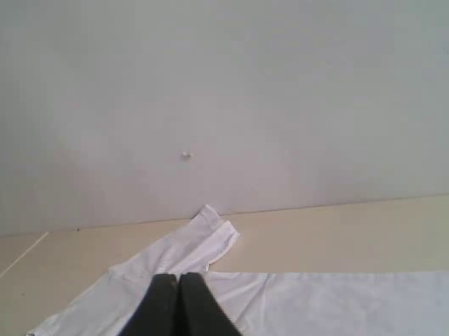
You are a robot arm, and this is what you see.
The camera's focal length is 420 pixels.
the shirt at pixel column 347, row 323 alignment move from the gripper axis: right 17.7 cm, then down 20.8 cm
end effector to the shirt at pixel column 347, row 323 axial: 25.5 cm
